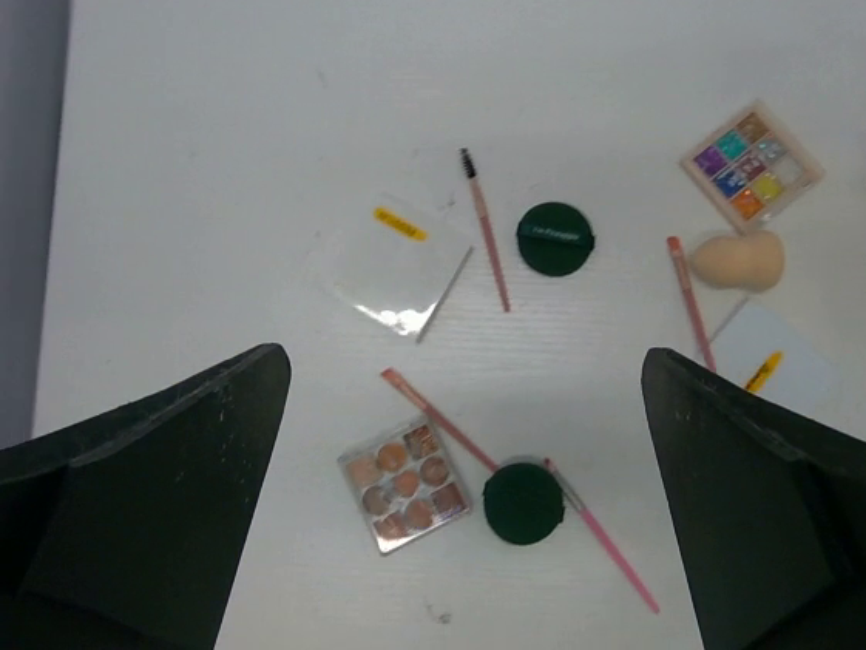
Operator: From which side should air be blown at the palette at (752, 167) to move it away from the photo's middle, right or left?
Robot: left
Operator: Of the right or left border of the picture, which does the palette sit nearer to?
Robot: right
